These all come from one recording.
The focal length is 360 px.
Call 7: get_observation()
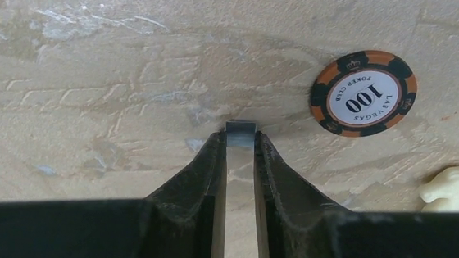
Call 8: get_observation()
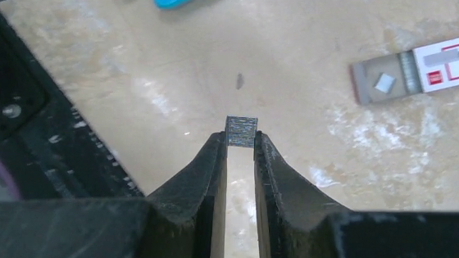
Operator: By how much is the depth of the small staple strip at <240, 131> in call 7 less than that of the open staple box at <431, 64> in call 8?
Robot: 13.6 centimeters.
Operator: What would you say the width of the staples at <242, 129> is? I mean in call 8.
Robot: About 1.2 centimeters.
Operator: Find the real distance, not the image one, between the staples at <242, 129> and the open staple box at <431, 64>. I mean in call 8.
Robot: About 20.4 centimeters.
